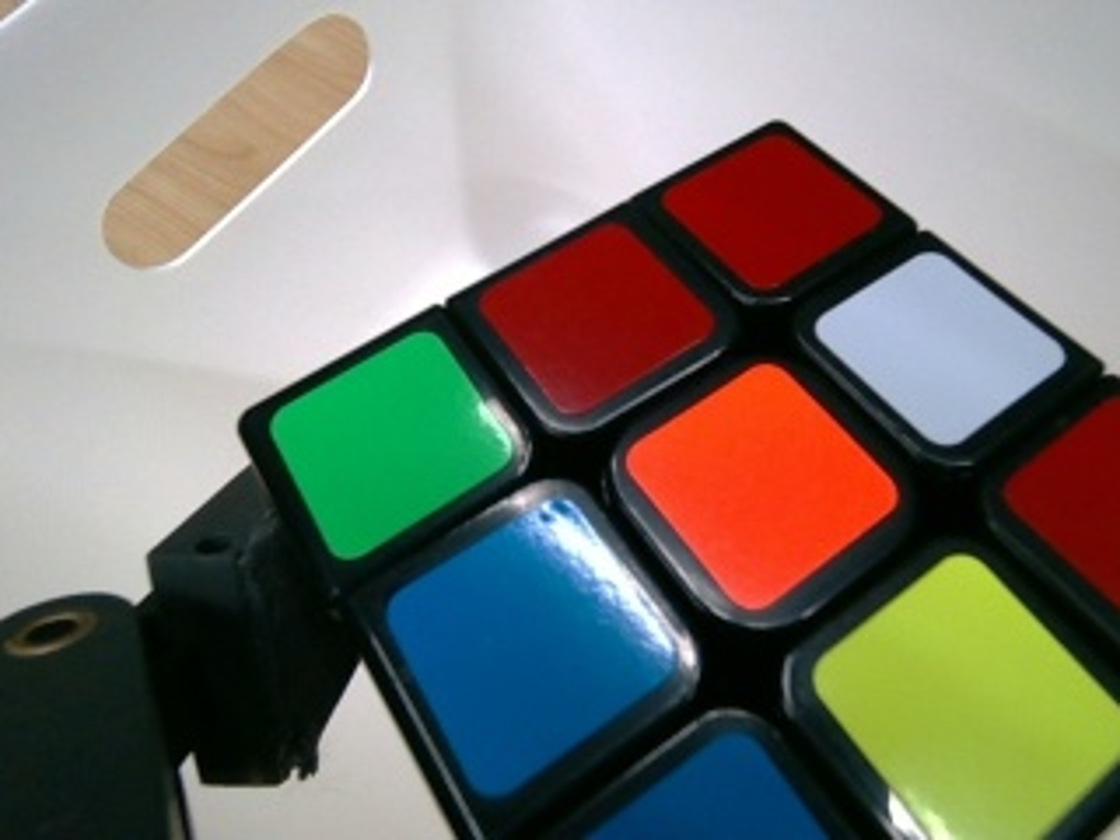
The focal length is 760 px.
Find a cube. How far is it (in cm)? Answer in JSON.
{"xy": [768, 509], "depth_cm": 6.8}
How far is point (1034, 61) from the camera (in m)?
0.142
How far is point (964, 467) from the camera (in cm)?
7.0
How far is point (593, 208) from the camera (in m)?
0.280
